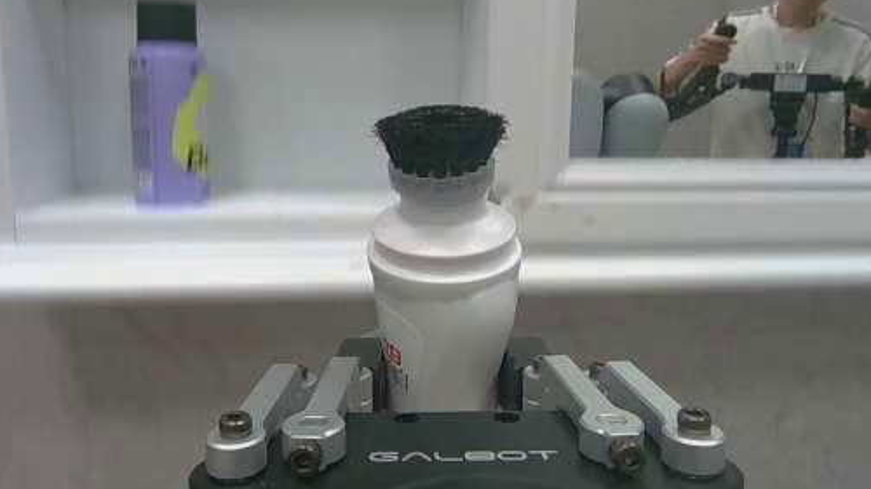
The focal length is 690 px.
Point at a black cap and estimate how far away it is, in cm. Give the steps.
Position in the image: (164, 20)
Endpoints: (138, 20), (195, 20)
Size in the image = 195 - 138 = 57 px
Real size: about 3.2 cm
Distance = focal length * real size / size in the image = 690 * 3.2 / 57 = 38.7 cm
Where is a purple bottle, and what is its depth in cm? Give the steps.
Position in the image: (168, 63)
Endpoints: (130, 102), (205, 100)
Size in the image = sqrt((205 - 130)^2 + (102 - 100)^2) = 75 px
Real size: about 4.2 cm
Distance = focal length * real size / size in the image = 690 * 4.2 / 75 = 38.6 cm
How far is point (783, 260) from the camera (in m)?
0.410
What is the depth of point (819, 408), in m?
0.538
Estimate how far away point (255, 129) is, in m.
0.465
